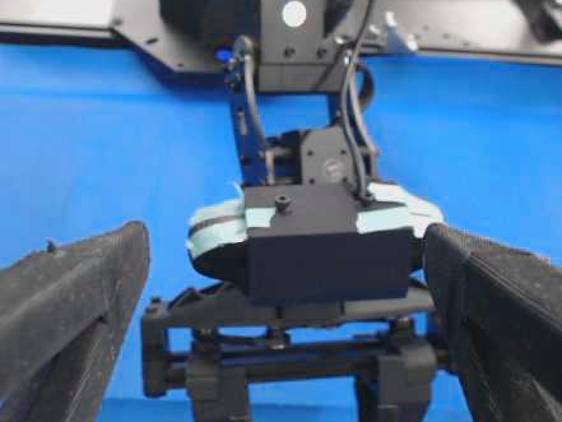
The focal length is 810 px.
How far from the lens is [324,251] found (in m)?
0.252

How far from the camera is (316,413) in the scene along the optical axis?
454mm

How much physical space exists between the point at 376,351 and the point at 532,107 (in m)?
0.401

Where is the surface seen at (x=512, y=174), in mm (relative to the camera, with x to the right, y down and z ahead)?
(172, -27, 605)

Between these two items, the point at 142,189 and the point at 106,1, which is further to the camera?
the point at 106,1

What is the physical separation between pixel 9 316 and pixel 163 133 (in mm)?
501

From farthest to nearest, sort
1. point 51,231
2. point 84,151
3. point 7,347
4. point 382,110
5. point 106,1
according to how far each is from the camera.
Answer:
point 106,1 → point 382,110 → point 84,151 → point 51,231 → point 7,347

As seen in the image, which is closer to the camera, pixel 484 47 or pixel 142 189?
pixel 142 189

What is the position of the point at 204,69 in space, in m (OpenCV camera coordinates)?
(-0.058, -0.108, 0.620)

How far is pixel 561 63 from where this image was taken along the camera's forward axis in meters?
0.675

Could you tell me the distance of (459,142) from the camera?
624 mm

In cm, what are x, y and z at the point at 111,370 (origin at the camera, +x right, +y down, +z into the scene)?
(-3.0, 2.9, 14.5)

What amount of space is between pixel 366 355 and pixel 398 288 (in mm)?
71

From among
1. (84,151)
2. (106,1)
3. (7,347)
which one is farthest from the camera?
(106,1)

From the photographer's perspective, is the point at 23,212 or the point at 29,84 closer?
the point at 23,212

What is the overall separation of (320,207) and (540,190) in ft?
1.231

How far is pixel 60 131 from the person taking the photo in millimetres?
590

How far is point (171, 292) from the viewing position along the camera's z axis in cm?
49.9

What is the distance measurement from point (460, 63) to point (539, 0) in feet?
0.593

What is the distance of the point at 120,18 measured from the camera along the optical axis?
2.144 ft

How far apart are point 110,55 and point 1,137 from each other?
0.115 metres

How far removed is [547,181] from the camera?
60.2cm

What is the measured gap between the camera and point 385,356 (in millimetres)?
314
